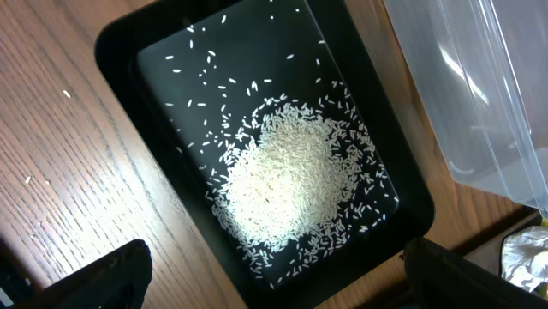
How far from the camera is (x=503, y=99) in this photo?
19.5cm

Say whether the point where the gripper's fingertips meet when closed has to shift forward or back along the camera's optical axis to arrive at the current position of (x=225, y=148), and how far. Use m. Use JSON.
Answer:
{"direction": "forward", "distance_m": 0.151}

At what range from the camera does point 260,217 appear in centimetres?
25.9

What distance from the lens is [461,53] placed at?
8.28 inches

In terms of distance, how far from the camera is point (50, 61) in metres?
0.22

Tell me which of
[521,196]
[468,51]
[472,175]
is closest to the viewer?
[468,51]

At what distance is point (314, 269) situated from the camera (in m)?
0.27

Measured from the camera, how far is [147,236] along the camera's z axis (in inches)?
9.66

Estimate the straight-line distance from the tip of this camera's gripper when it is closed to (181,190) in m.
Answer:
0.16

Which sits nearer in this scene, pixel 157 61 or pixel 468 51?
pixel 468 51

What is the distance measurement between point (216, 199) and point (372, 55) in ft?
0.66

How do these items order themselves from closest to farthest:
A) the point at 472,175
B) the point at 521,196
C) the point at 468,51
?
the point at 468,51 < the point at 521,196 < the point at 472,175

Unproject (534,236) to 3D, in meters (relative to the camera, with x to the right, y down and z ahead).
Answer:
(0.275, 0.086, 0.293)

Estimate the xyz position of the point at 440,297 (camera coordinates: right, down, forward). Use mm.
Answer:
(47, 41, 79)

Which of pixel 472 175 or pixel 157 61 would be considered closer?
pixel 157 61

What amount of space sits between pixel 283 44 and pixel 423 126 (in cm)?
16.6

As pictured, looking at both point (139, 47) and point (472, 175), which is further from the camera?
point (472, 175)

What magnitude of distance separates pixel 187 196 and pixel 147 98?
89 millimetres

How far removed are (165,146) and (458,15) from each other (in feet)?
0.80

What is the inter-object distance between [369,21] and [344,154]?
0.13 meters

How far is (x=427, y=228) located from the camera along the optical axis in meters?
0.25

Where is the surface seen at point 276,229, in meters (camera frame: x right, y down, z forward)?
(0.000, 0.070, 0.262)

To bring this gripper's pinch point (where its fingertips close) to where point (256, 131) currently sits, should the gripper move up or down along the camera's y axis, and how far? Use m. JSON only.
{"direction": "up", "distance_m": 0.055}

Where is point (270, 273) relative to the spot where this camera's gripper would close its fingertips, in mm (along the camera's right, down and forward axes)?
(-5, 79, 170)

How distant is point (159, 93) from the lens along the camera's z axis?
23.2cm

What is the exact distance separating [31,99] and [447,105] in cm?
35.2

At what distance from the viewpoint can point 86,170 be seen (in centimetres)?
23.1
